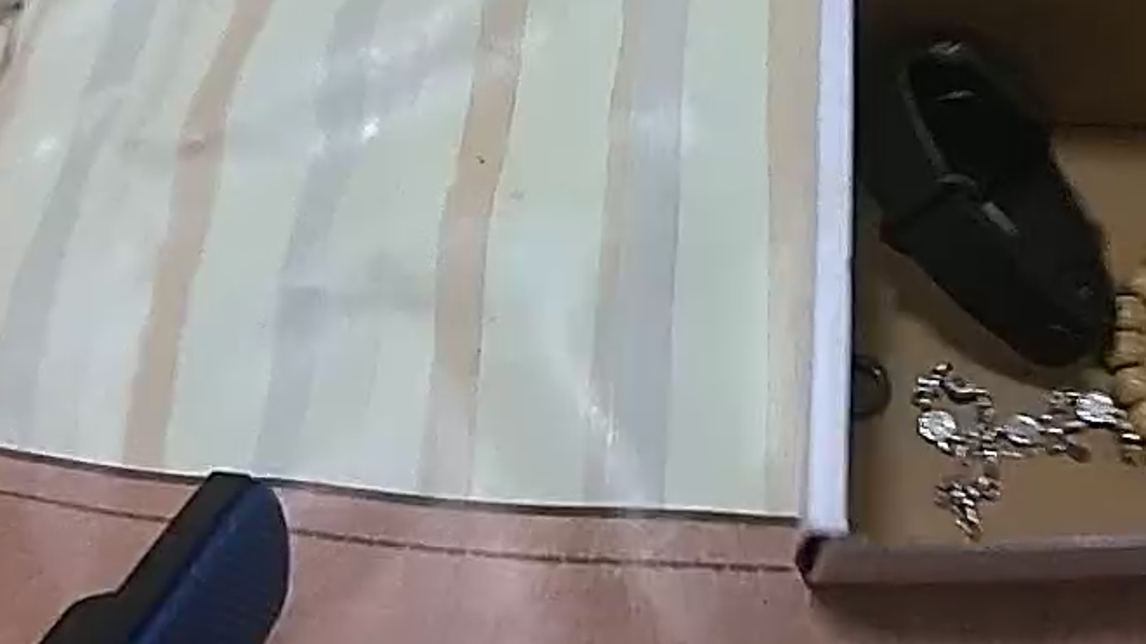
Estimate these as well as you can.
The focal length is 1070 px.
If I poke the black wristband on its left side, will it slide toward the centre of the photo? no
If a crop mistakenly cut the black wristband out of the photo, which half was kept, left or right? left
